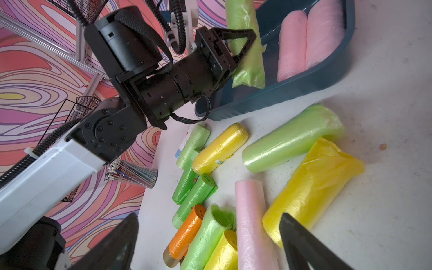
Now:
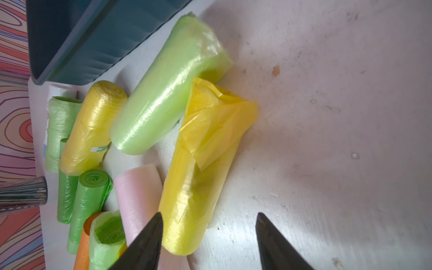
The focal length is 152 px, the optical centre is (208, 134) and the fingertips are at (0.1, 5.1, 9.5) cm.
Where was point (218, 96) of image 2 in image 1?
[338, 151]
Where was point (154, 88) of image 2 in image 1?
[287, 136]
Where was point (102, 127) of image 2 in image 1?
[228, 148]
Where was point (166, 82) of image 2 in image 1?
[297, 135]
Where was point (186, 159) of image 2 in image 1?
[304, 181]
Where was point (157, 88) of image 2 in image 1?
[290, 137]
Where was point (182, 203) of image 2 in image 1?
[295, 208]
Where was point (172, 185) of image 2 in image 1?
[288, 194]
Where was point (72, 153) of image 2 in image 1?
[204, 159]
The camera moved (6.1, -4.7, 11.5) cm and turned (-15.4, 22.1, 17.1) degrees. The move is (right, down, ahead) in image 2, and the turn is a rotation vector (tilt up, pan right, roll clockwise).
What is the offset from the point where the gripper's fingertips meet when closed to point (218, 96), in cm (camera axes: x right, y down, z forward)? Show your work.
In image 1: (338, 151)
Lens distortion: small
Corrected for the turn = (338, 151) rotated by (15.4, -22.1, -17.1) degrees = (255, 86)
Disparity in x = 255 - 218 = 37 px
Pixels from centre = 255 - 208 = 47 px
Depth = (focal length × move right - pixels from centre × move ahead) / disparity = (152 × 6.1 - 47 × 11.5) / 37 = (927.2 - 540.5) / 37 = 386.7 / 37 = 10.5 cm
Right of the camera = (x - centre x) × depth / focal length = (218 - 208) × 10.5 / 152 = 0.7 cm
Down from the camera = (y - centre y) × depth / focal length = (96 - 134) × 10.5 / 152 = -2.6 cm
From the fingertips = (right, down, depth) - fingertips = (0.7, -2.6, 10.5) - (0.1, 5.1, 9.5) = (0.6, -7.7, 1.0) cm
Between the fingers? no
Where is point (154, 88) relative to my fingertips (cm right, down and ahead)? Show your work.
In image 1: (287, 136)
Lens distortion: small
Corrected for the turn = (287, 136) rotated by (15.4, -22.1, -17.1) degrees = (216, 83)
Disparity in x = 216 - 154 = 62 px
Pixels from centre = 216 - 208 = 8 px
Depth = (focal length × move right - pixels from centre × move ahead) / disparity = (152 × 6.1 - 8 × 11.5) / 62 = (927.2 - 92) / 62 = 835.2 / 62 = 13.5 cm
Right of the camera ≈ -4.8 cm
Down from the camera ≈ -3.9 cm
From the fingertips = (right, down, depth) - fingertips = (-4.8, -3.9, 13.5) - (0.1, 5.1, 9.5) = (-4.9, -9.0, 4.0) cm
Between the fingers? no
